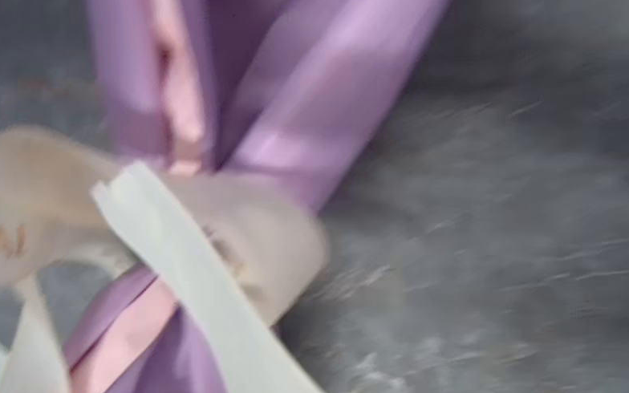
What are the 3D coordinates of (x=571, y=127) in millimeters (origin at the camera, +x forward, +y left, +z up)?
(187, -90, 22)

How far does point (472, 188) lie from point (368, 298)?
55 millimetres

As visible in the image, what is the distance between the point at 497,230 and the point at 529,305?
0.028 m

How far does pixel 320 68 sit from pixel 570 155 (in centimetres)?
9.4

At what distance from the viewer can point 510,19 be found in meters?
0.200

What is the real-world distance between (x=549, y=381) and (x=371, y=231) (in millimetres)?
83

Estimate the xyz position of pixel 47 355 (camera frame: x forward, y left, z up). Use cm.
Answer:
(17.9, 8.6, -4.9)

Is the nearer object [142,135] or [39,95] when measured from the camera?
[142,135]

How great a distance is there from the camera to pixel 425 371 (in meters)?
0.194

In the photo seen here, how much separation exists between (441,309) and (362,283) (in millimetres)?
32

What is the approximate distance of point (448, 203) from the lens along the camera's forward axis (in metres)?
0.199

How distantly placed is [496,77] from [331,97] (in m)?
0.075

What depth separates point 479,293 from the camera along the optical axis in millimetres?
190

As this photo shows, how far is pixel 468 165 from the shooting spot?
0.198 meters

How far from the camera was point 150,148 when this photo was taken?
19.1cm

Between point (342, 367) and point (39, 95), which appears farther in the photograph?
point (39, 95)

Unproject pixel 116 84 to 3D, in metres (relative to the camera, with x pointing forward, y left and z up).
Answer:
(0.198, 0.066, 0.034)

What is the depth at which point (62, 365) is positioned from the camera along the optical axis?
7.01 inches

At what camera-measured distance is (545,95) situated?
192 millimetres

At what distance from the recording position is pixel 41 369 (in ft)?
0.583

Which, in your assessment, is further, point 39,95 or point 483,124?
point 39,95
